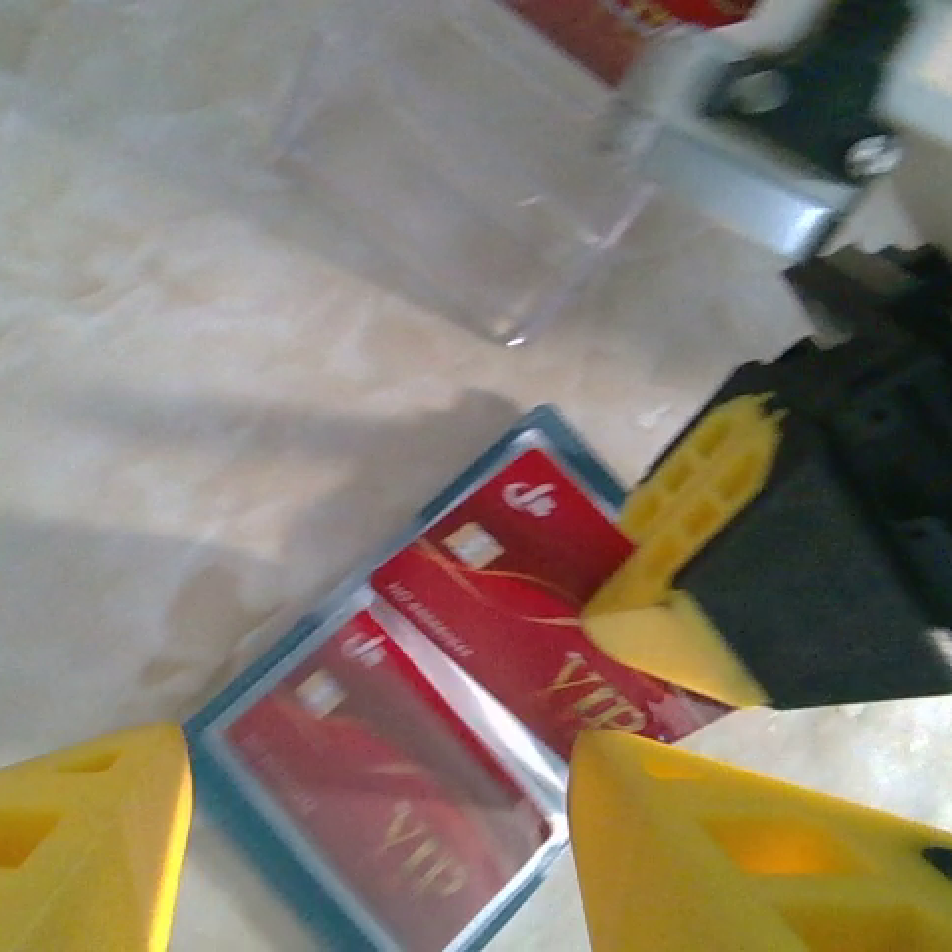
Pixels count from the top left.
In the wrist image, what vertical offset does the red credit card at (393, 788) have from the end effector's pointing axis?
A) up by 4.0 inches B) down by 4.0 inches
B)
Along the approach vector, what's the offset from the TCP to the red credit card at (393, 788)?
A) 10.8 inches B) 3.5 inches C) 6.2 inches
B)
